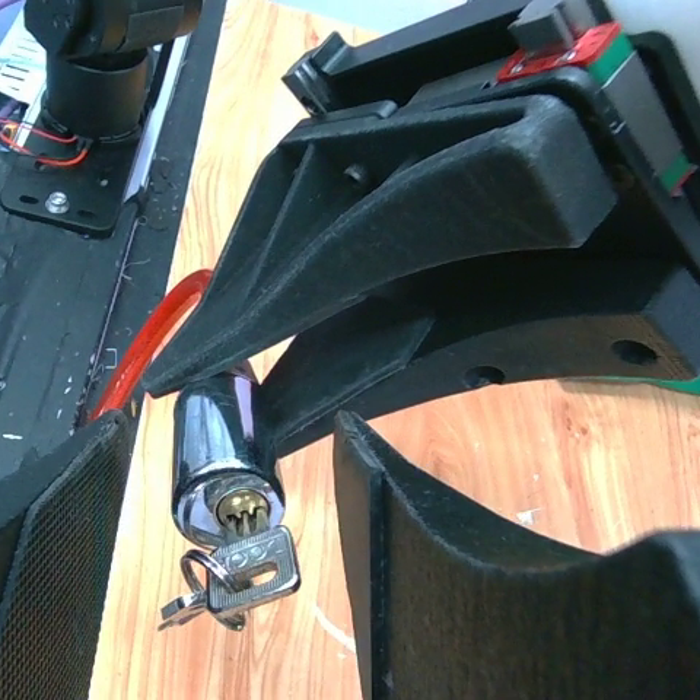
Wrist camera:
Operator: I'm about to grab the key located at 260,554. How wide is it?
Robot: 0.012 meters
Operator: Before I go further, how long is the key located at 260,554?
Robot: 0.018 meters
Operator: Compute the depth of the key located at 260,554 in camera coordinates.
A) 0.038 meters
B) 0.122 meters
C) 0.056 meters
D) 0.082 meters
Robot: B)
